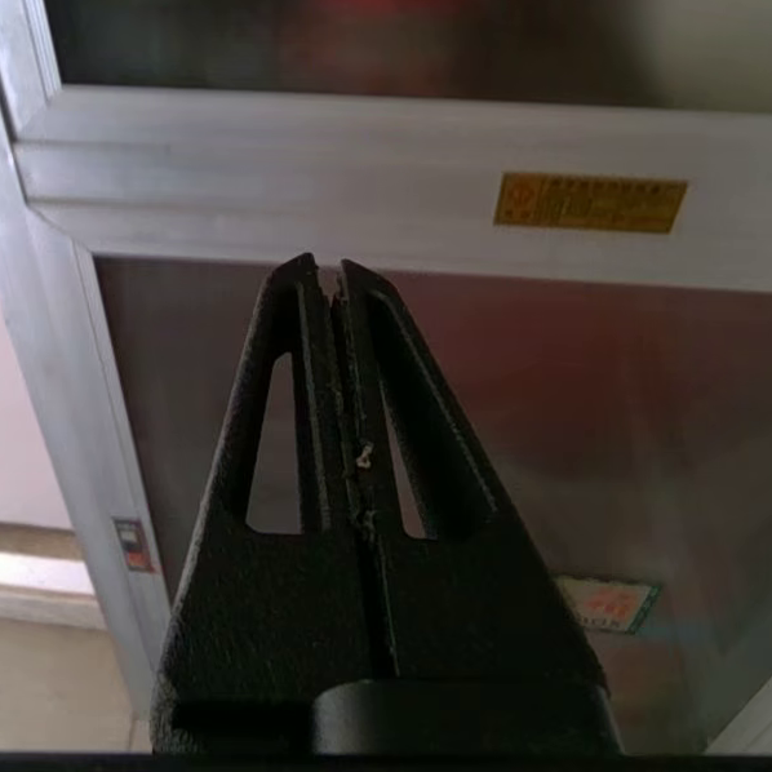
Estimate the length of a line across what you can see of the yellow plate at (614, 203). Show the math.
Actual size ≈ 8.7 cm
Opposite edges: (498, 198), (679, 207)
Size in the image = √((679 − 498)² + (207 − 198)²) = 181 px
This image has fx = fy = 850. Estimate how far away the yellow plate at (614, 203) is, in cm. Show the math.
Distance = focal length × actual size ÷ size in the image = 850 × 8.7 ÷ 181 = 40.9 cm
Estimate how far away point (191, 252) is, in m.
0.49
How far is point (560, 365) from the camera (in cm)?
51.1
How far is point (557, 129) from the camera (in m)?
0.41
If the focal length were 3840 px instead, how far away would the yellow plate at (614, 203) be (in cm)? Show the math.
Distance = focal length × actual size ÷ size in the image = 3840 × 8.7 ÷ 181 = 184.6 cm
